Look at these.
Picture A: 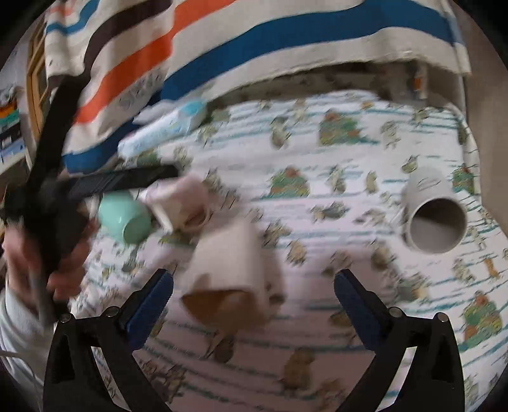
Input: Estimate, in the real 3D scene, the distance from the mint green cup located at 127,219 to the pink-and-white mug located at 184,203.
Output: Approx. 4.4 in.
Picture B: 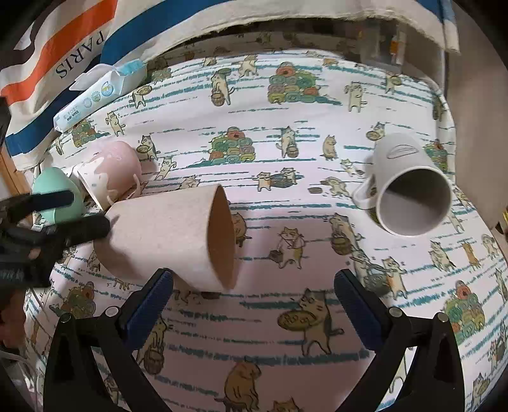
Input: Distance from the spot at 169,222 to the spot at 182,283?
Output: Approx. 1.6 in.
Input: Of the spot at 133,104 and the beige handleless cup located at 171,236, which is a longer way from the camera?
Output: The spot at 133,104.
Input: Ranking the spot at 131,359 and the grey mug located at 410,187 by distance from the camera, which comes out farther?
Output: The grey mug located at 410,187.
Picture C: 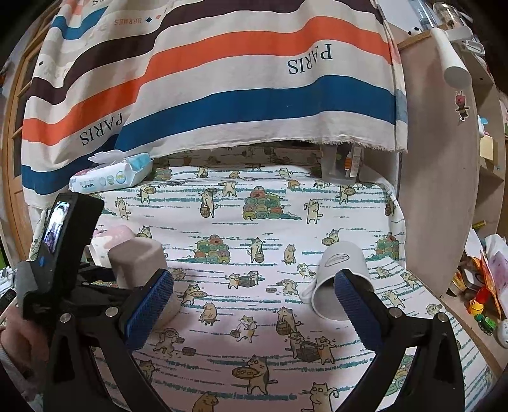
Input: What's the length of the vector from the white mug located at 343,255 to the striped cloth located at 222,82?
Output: Approx. 14.4 in.
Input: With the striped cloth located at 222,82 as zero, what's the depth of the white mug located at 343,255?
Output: Approx. -2.5 in.
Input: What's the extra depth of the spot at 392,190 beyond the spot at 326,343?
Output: Approx. 6.0 in.
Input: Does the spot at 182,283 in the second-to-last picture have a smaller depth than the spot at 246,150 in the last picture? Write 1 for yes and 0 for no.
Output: 1
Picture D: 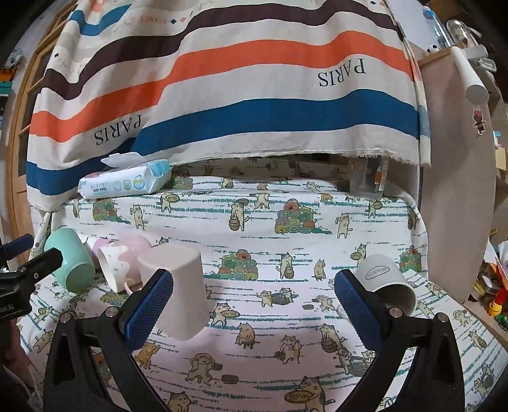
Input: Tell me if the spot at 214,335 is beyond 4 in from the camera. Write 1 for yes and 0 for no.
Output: 1
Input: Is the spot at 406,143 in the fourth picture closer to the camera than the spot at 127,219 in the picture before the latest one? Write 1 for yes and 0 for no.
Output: 1
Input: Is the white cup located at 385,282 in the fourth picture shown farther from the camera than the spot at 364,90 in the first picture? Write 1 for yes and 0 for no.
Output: 0
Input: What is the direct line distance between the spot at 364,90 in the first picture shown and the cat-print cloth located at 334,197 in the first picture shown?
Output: Approx. 10.5 in.
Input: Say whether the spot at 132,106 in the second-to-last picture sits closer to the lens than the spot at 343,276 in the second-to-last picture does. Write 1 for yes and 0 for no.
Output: 0
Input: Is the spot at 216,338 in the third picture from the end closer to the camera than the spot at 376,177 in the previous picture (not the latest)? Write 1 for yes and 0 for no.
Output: 1
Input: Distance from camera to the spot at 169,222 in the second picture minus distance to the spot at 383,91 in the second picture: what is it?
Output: Approx. -3.8 in.
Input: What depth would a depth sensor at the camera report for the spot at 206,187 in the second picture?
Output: Approx. 5.2 in.
